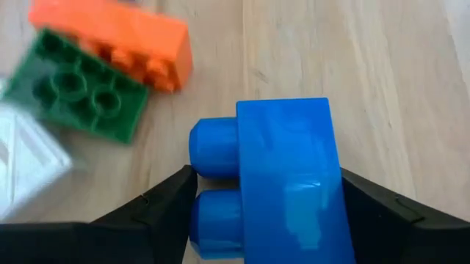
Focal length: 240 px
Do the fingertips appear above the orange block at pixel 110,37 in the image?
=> No.
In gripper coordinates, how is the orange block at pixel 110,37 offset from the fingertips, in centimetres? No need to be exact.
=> Left: 6cm, then up: 6cm, then forward: 1cm.
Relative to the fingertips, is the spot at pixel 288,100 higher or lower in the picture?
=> Higher.
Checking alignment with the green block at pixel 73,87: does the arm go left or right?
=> Left.
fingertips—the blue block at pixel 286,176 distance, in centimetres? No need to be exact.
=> 2cm.
